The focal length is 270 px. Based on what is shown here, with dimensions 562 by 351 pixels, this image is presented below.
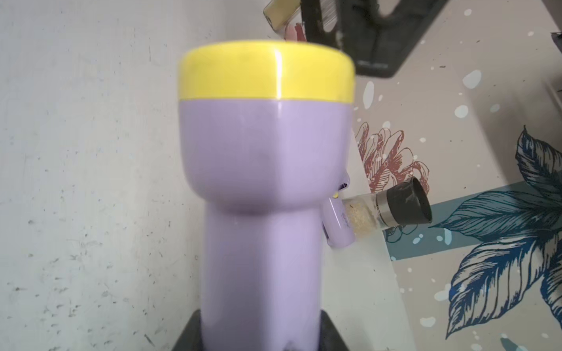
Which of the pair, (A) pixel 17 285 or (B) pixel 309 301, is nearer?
(B) pixel 309 301

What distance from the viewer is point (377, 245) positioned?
543 millimetres

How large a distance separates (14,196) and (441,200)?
64.0 cm

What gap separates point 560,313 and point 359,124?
18.16 inches

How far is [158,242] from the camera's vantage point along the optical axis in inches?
8.45

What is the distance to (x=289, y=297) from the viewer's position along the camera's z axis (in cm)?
6.8

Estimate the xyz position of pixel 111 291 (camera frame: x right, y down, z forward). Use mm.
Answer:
(-120, 76, 178)

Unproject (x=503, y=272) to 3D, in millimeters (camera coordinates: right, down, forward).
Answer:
(384, 158, 498)

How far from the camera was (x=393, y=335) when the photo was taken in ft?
1.547

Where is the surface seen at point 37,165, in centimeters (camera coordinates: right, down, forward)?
(-16.7, -0.7, 16.8)

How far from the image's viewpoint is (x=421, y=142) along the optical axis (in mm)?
601

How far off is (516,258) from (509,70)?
315 millimetres

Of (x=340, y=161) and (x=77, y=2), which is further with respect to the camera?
(x=77, y=2)

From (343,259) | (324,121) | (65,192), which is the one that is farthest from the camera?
(343,259)

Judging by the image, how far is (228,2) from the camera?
1.370 feet

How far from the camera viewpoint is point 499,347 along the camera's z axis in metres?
0.489

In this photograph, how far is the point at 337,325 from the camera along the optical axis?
363 millimetres

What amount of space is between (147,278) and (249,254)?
17.5 cm

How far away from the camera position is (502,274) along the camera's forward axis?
1.638 feet

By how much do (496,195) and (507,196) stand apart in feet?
0.047

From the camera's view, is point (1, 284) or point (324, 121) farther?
point (1, 284)

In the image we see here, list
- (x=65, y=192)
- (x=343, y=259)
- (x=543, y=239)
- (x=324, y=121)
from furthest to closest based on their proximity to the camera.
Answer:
(x=543, y=239)
(x=343, y=259)
(x=65, y=192)
(x=324, y=121)

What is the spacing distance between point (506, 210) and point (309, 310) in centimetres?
58.1
